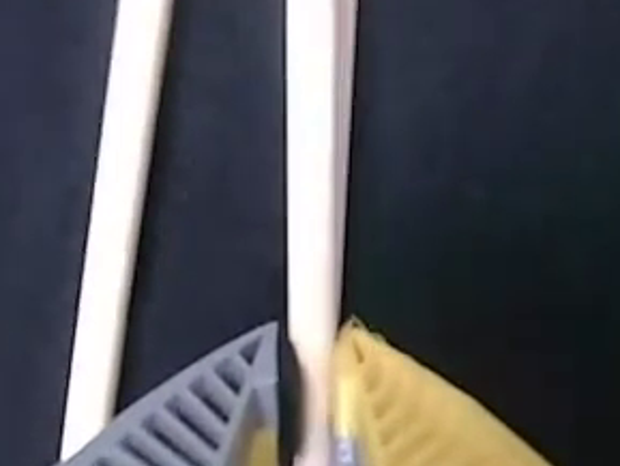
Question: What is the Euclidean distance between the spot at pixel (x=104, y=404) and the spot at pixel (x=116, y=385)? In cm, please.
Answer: 0.4 centimeters

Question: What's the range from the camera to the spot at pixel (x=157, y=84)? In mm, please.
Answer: 133 millimeters

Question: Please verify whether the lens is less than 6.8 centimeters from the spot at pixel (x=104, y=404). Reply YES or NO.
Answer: NO

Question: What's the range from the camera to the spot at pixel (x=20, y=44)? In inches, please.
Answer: 5.3 inches

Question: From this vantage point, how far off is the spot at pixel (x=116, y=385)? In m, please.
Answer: 0.149 meters

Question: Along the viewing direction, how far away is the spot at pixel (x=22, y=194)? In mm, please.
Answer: 141 millimeters

